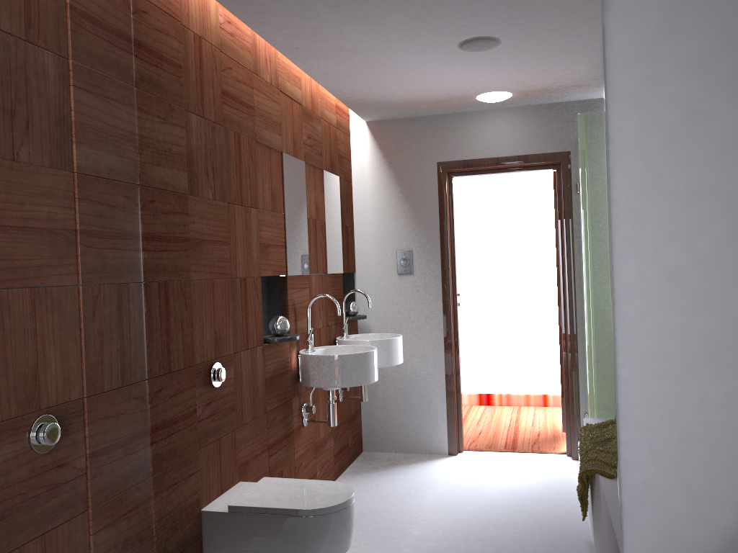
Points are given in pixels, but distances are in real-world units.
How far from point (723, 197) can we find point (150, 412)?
1812mm

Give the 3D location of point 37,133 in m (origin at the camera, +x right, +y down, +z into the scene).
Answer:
(-0.87, -0.37, 1.67)

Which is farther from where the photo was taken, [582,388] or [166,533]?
[166,533]

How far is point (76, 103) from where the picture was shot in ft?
5.94

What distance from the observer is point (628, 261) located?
67.7 inches

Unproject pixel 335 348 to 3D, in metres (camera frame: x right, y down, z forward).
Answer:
(-0.10, 0.22, 1.92)

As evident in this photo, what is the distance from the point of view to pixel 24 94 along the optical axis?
1.63m

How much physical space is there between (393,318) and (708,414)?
875 mm

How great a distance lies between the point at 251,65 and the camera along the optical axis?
1.97 meters

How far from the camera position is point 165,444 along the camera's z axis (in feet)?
6.81

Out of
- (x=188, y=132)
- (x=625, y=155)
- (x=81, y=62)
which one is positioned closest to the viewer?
(x=625, y=155)

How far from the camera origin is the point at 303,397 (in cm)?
195

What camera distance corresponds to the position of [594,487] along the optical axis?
173cm

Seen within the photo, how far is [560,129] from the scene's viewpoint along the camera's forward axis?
1738 mm

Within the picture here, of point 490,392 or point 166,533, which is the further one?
point 166,533

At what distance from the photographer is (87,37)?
1863mm

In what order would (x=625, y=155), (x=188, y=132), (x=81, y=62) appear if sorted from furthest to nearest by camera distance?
(x=188, y=132) → (x=81, y=62) → (x=625, y=155)

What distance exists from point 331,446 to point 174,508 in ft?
1.93

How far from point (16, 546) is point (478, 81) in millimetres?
1693

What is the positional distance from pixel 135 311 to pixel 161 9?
3.19 feet

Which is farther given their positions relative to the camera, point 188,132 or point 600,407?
point 188,132

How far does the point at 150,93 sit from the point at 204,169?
318mm

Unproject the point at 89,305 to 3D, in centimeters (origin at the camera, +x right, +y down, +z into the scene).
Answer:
(-80, 8, 183)
